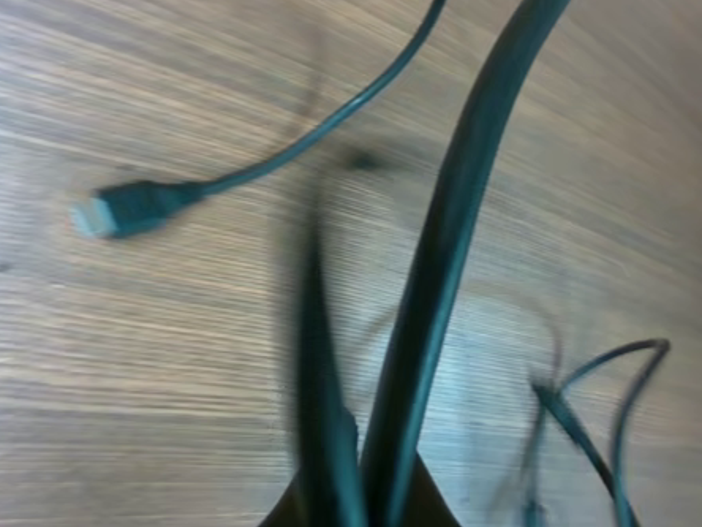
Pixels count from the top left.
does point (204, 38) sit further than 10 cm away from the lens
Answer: yes
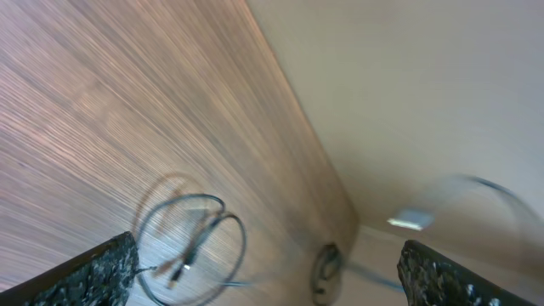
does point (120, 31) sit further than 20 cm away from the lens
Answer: yes
